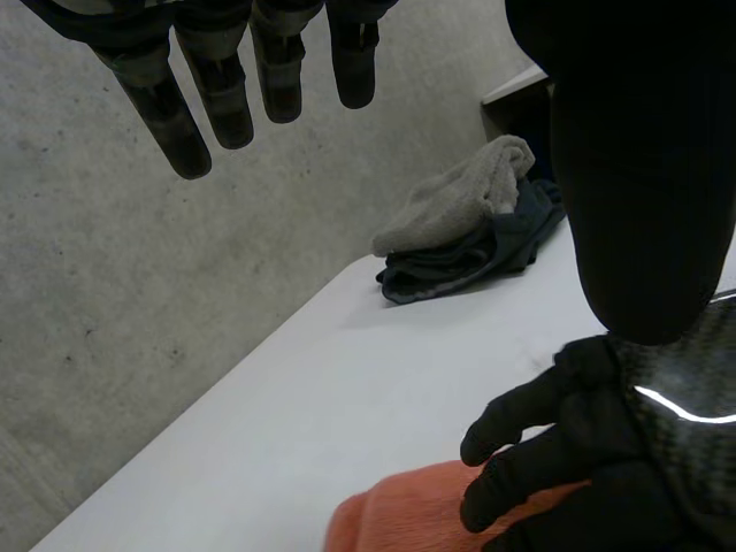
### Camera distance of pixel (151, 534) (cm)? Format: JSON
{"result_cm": 40.8}

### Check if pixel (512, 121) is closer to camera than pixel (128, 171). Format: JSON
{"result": false}

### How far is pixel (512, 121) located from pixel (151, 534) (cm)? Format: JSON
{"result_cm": 182.0}

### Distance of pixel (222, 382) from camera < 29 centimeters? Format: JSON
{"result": false}

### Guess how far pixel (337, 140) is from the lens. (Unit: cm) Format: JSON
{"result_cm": 100.7}

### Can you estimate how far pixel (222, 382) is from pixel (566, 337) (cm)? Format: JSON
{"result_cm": 50.0}

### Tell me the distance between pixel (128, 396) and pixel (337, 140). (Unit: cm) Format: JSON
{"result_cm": 66.8}

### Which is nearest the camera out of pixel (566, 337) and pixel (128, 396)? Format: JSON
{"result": "pixel (566, 337)"}

